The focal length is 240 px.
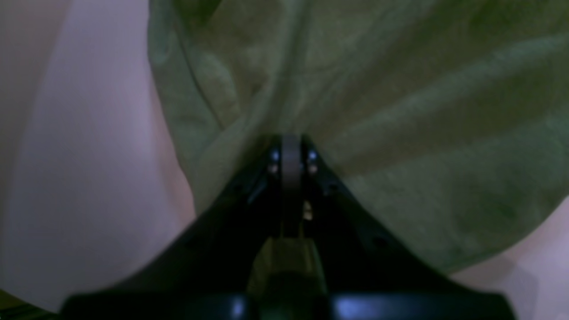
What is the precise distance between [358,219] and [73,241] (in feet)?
0.543

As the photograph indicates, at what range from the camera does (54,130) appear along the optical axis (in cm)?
14.3

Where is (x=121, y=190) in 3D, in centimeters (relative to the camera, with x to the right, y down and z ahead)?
(-9.3, 1.6, 13.4)

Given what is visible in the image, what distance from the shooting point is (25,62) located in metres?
0.152

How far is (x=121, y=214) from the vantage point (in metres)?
0.134

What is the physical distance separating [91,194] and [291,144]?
122 mm

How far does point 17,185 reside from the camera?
6.00 inches

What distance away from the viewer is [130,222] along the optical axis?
13.2 centimetres

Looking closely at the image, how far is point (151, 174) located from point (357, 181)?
0.113 meters

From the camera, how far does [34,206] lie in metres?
0.147

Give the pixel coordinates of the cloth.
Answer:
(400, 111)

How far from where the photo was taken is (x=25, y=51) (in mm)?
153

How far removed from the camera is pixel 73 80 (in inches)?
5.48

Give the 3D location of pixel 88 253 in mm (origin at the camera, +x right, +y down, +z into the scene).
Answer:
(-116, 53, 138)

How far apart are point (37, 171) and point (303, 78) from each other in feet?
0.567
